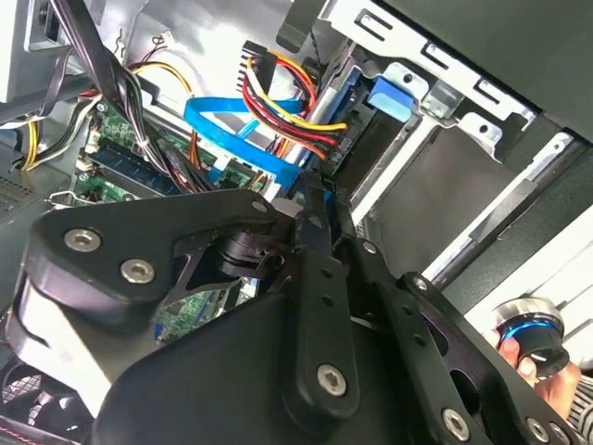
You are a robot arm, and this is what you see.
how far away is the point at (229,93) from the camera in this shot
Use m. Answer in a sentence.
Looking through the camera, the point at (229,93) is about 0.296 meters away.

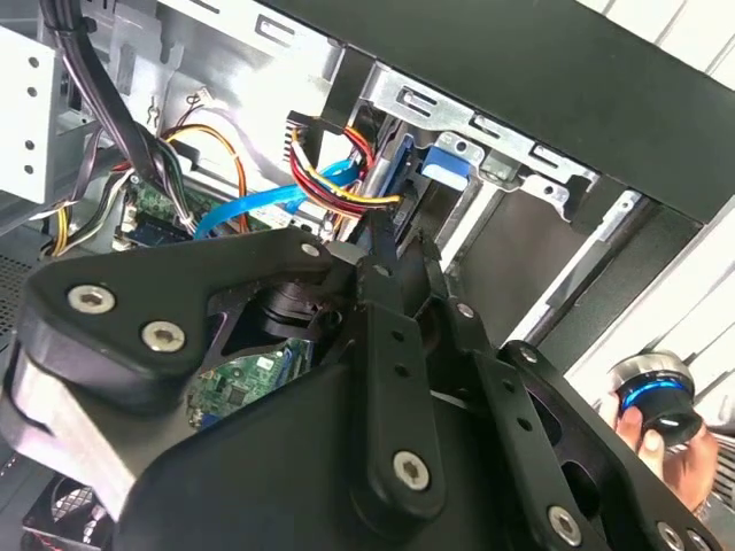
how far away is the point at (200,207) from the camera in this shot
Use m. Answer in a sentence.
Looking through the camera, the point at (200,207) is about 0.272 meters away.

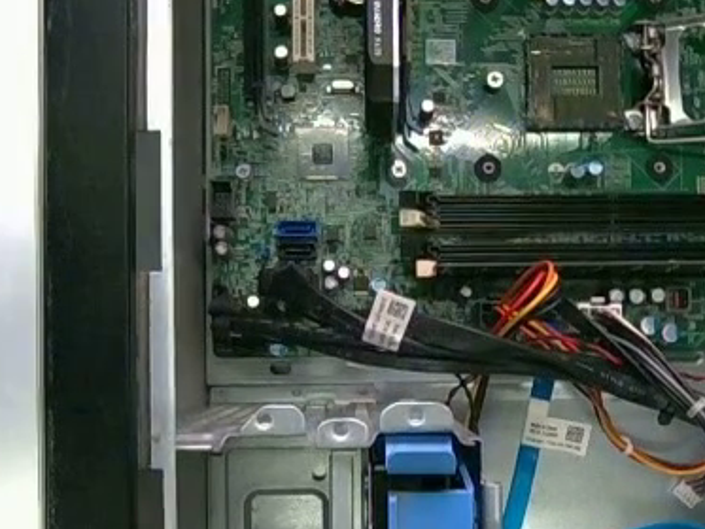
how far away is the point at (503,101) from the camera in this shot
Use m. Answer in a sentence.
Looking through the camera, the point at (503,101) is about 0.330 meters away.

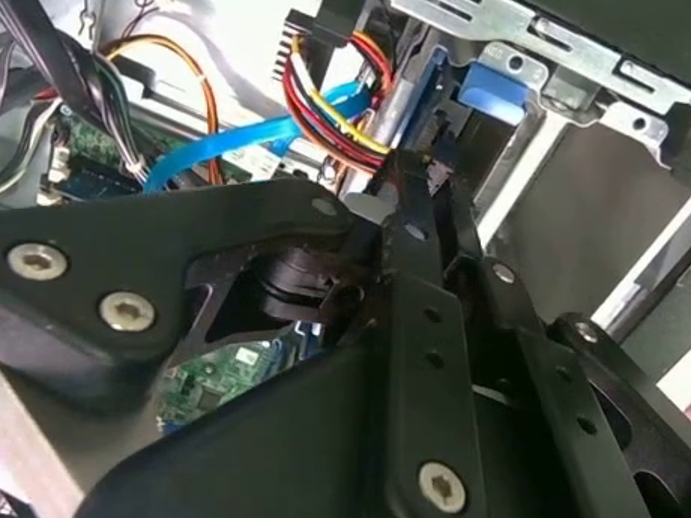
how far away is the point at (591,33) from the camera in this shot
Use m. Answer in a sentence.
Looking through the camera, the point at (591,33) is about 0.121 meters away.

